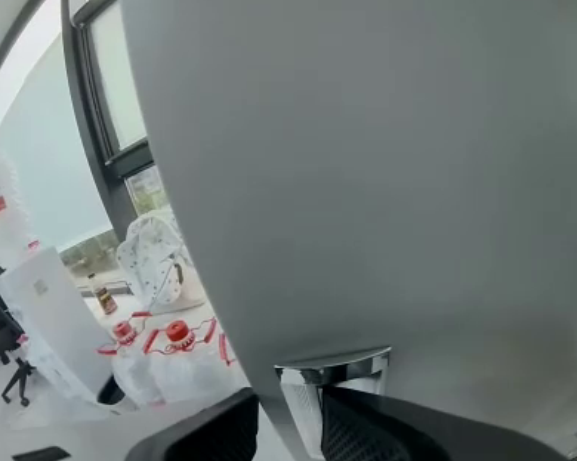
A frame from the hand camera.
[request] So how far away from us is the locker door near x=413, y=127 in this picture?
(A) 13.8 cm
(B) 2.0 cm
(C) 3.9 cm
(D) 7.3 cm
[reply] (D)
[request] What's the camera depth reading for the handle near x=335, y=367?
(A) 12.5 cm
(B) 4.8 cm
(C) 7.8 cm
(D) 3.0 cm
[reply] (C)
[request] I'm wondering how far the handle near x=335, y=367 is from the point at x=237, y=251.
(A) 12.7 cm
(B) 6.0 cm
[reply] (B)
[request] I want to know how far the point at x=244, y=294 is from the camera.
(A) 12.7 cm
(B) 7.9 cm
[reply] (B)
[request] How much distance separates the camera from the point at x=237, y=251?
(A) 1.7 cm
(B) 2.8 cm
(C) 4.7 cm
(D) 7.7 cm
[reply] (D)
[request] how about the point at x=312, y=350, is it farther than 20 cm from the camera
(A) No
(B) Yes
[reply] (A)
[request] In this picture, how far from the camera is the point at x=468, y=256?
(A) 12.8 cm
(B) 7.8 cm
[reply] (B)
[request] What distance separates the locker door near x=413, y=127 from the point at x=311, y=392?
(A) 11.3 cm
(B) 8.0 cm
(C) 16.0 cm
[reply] (A)
